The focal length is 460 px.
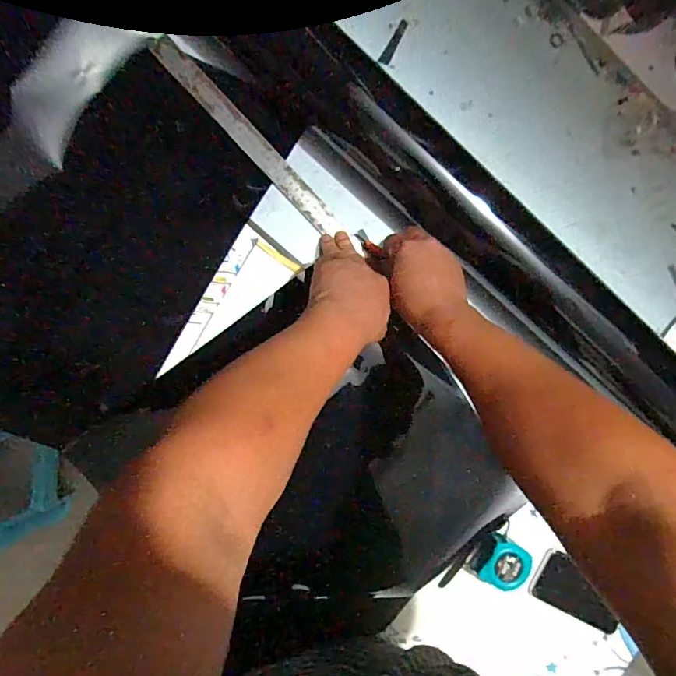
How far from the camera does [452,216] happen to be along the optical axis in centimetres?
55.7

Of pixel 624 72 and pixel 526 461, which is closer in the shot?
pixel 526 461

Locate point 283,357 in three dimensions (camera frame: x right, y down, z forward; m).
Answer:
(-0.041, 0.015, 0.347)

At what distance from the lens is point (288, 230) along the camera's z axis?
57.9 centimetres

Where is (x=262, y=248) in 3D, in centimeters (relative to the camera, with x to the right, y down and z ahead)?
(-9.4, -11.0, 56.9)

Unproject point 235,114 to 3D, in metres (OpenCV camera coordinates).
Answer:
(-0.124, -0.270, 0.559)

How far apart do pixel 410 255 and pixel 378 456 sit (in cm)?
29.1

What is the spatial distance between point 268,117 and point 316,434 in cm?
40.3

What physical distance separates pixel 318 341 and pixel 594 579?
254 millimetres

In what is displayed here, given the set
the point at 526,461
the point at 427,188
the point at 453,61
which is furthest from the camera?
the point at 453,61

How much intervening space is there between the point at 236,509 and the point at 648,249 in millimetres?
694

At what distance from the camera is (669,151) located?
0.67 m

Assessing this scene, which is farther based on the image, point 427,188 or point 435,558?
point 435,558

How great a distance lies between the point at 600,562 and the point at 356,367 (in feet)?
1.27

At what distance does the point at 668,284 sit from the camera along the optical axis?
0.68 metres

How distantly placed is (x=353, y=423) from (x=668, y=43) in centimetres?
68.1

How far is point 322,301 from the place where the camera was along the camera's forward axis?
0.44 metres

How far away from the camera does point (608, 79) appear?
25.38 inches

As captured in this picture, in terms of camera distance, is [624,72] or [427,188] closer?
[427,188]

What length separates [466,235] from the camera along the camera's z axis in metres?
0.56

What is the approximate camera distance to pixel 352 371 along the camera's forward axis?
63.9 cm

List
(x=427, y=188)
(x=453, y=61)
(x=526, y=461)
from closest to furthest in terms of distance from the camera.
(x=526, y=461), (x=427, y=188), (x=453, y=61)

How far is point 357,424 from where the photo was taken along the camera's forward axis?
2.084 ft
